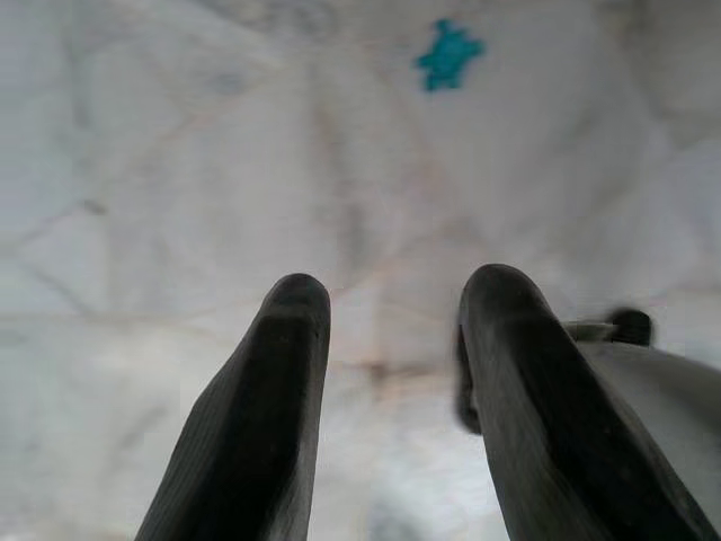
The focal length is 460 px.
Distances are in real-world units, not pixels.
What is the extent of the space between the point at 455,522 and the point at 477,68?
62.9 centimetres

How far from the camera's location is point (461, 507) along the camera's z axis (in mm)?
643

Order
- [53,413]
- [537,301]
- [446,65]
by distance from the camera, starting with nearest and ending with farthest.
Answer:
[537,301], [446,65], [53,413]

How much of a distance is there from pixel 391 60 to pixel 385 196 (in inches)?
7.25

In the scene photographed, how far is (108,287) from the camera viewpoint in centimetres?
67.8

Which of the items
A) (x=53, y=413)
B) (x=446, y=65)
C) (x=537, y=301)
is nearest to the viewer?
(x=537, y=301)

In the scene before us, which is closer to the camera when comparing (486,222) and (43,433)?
(486,222)

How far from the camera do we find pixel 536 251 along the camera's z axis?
0.641 meters

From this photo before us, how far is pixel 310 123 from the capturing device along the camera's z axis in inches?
24.84

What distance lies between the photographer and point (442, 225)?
635 millimetres

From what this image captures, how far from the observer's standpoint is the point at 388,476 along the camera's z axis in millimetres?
643

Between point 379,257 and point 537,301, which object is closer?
point 537,301

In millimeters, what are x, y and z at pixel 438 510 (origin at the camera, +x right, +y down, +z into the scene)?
(103, 335, 644)

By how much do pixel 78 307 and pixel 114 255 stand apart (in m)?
0.096

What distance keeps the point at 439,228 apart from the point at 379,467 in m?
0.341

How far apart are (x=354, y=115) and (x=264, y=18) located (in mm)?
185

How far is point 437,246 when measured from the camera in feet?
2.085

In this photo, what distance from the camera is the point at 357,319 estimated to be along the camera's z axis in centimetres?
63.8

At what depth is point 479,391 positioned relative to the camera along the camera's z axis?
0.285ft

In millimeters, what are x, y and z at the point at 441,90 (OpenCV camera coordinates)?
(103, -243, 627)

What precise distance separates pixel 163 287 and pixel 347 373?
28.6cm

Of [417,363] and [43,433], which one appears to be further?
[43,433]

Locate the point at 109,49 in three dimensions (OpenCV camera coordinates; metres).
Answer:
(-0.441, -0.382, 0.796)
